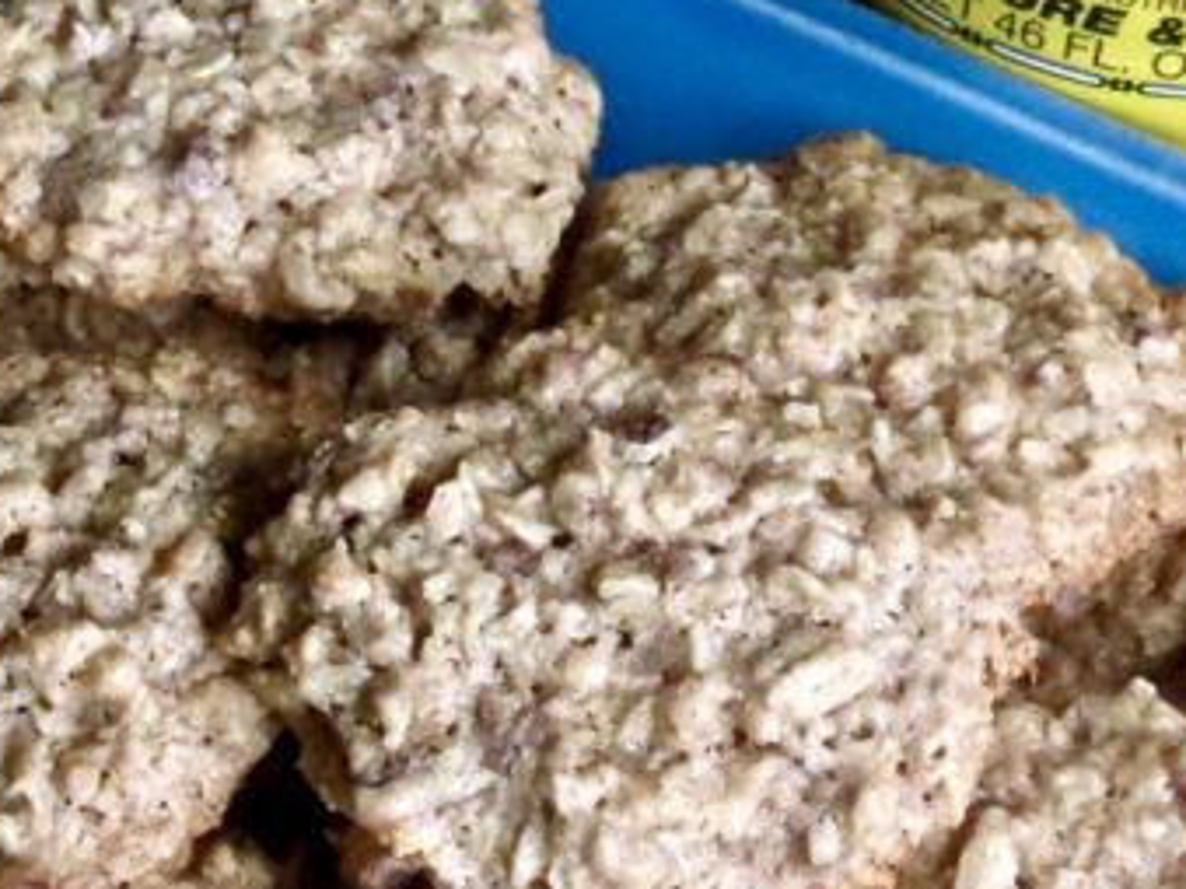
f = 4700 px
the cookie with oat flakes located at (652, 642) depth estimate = 434 mm.
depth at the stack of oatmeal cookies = 429 mm.
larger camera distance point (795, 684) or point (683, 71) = Point (683, 71).
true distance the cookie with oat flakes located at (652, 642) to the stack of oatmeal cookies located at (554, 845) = 21 mm.
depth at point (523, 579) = 436 mm.
